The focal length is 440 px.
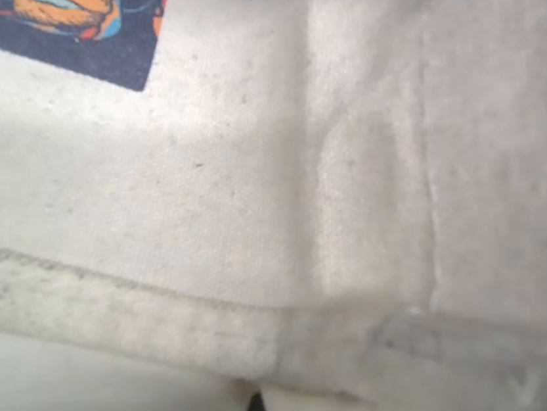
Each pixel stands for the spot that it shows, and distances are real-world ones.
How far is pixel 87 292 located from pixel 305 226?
4.2cm

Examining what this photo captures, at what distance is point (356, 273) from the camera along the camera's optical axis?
73mm

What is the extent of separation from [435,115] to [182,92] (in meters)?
0.055

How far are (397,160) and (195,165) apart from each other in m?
0.042

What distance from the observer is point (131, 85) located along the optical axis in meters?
0.094

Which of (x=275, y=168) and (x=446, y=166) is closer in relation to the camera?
(x=446, y=166)

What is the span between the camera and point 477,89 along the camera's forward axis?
0.061 meters

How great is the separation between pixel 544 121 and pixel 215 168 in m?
0.058

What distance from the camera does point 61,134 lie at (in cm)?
8.7

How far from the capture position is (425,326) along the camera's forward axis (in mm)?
62

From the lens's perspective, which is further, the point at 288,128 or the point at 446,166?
the point at 288,128

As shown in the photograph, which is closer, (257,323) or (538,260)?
(538,260)

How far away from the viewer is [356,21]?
0.269 ft

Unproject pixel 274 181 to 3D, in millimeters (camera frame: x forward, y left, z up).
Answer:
(86, 0, 5)

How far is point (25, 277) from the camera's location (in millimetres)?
81

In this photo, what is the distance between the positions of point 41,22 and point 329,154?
0.230 ft

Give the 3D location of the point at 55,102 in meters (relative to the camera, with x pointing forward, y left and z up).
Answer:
(0.089, 0.045, 0.020)

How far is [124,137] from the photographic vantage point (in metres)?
0.091

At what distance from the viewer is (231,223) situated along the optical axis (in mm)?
86

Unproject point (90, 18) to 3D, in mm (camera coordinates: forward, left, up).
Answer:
(98, 42, 41)
